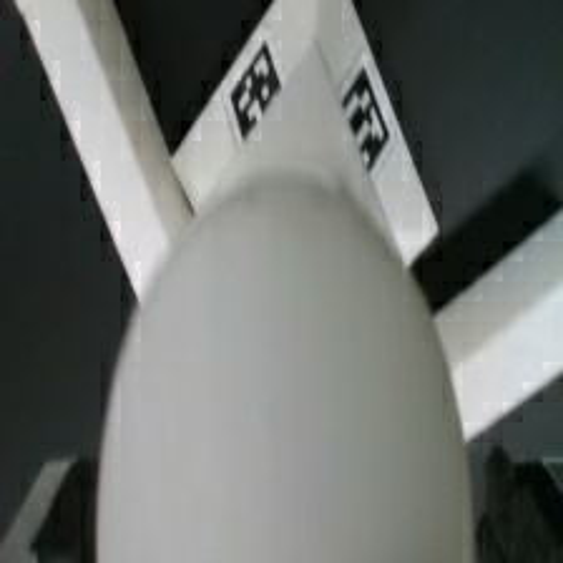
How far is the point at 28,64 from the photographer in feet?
0.600

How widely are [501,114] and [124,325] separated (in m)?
0.187

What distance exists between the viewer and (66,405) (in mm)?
217

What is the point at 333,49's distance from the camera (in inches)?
6.61

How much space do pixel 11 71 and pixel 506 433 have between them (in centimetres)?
25.8

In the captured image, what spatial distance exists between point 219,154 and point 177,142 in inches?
0.83

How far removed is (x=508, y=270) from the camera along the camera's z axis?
172 mm

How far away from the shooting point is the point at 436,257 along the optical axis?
18.6 cm

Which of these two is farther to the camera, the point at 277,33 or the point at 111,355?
the point at 111,355

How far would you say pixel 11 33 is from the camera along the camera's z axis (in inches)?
7.11

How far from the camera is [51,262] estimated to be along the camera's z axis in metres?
0.202

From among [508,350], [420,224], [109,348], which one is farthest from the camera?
[109,348]

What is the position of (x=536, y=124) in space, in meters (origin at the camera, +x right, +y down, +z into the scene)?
(0.108, -0.037, 0.172)

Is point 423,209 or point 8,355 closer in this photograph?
point 423,209

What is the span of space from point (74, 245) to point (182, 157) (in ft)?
0.209

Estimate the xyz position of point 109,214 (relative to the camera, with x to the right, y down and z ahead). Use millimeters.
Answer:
(-71, -14, 161)

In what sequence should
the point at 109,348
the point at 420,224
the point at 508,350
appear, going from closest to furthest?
the point at 508,350, the point at 420,224, the point at 109,348

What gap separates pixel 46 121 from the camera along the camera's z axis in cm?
18.8

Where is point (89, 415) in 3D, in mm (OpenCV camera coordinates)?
(-107, 43, 218)

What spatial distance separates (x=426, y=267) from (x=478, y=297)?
2.4 cm

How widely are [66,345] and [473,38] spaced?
0.700ft

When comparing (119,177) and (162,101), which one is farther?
(162,101)

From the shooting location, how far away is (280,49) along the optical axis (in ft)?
0.563
